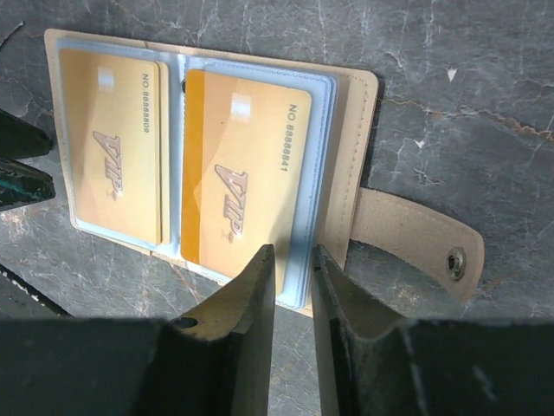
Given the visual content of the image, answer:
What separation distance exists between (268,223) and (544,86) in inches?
4.06

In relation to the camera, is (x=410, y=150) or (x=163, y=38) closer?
(x=410, y=150)

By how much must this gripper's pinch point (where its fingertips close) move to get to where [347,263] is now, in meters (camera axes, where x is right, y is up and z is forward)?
(0.023, -0.006, 0.004)

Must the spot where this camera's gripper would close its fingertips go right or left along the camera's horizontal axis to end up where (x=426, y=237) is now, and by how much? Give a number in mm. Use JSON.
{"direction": "right", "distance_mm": 47}

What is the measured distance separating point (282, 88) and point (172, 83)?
2.10 inches

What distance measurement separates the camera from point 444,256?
0.129m

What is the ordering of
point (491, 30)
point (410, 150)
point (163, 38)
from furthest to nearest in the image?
point (163, 38) → point (410, 150) → point (491, 30)

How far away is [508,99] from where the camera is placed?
0.111 meters

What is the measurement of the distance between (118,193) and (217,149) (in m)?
0.067

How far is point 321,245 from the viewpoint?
0.461 ft

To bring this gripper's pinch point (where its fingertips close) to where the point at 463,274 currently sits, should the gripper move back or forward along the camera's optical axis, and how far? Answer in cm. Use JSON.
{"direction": "back", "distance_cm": 2.4}

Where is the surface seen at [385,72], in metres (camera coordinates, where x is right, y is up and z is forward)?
(0.037, 0.046, 0.125)

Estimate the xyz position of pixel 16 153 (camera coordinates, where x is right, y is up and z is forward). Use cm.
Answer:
(-13.8, 2.9, 20.5)

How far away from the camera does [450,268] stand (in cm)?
12.9

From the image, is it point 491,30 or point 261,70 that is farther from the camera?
point 261,70

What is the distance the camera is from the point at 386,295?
5.88 inches

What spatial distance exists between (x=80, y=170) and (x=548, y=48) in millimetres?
202

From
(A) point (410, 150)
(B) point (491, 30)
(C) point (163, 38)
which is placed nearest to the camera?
(B) point (491, 30)

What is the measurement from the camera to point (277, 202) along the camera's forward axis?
0.147 m

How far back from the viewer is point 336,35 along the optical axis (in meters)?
0.129

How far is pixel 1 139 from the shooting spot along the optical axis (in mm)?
198

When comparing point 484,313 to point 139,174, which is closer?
point 484,313

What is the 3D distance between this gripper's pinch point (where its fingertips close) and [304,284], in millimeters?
16

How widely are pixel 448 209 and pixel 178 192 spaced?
0.374ft

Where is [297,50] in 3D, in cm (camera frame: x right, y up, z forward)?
(0.8, 5.8, 13.7)

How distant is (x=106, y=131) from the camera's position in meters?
0.178

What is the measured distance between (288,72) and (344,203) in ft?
0.170
